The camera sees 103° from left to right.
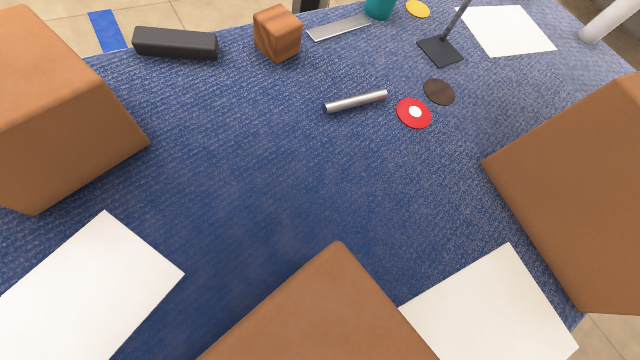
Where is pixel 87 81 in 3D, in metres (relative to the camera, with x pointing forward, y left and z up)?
(0.363, 0.327, 0.139)

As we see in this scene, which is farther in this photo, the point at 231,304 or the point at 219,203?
the point at 219,203

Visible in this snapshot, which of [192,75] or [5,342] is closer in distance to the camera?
[5,342]

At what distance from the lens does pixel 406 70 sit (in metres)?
0.764

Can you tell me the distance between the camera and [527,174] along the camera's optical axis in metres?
0.566

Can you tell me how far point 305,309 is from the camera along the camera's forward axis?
0.245 metres

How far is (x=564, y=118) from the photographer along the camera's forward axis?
0.479 metres

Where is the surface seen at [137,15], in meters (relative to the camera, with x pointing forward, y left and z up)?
(1.662, 1.176, 1.060)

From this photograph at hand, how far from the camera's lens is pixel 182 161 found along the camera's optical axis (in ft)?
1.731

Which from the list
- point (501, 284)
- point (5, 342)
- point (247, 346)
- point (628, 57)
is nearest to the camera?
point (247, 346)

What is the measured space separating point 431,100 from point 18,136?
2.717ft

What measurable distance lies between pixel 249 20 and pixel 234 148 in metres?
1.688

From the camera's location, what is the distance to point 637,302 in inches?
18.07

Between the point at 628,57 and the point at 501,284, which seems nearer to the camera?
the point at 501,284

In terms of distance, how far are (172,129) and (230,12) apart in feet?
5.586

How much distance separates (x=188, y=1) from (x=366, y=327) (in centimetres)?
228.7

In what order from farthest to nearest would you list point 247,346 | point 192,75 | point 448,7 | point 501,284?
1. point 448,7
2. point 192,75
3. point 501,284
4. point 247,346

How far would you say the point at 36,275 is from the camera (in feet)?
1.336

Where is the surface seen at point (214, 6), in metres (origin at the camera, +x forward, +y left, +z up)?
(1.823, 0.746, 1.226)

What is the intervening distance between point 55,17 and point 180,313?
2.116m

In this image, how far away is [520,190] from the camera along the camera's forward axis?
590 millimetres

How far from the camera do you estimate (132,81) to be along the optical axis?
580 millimetres

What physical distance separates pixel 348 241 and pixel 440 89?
21.19 inches
